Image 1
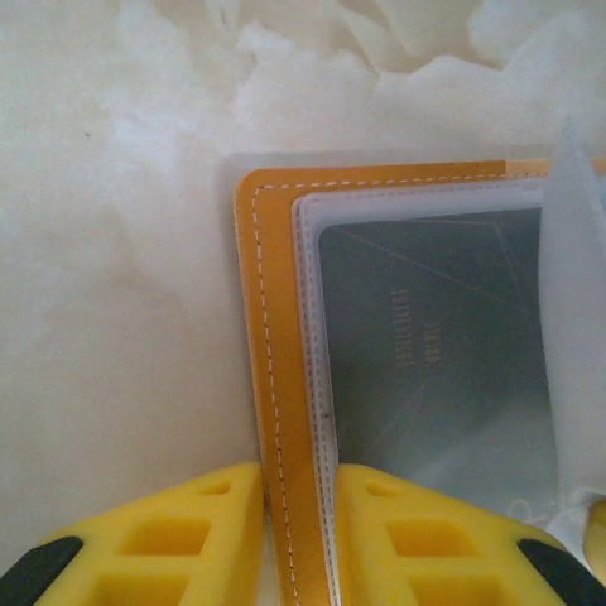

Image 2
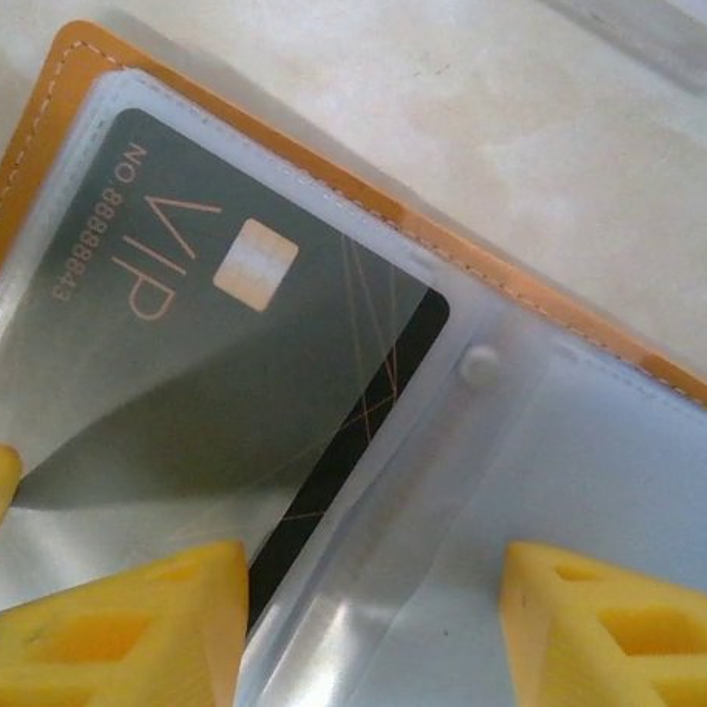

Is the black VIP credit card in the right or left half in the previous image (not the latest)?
Right

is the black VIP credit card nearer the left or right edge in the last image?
Left

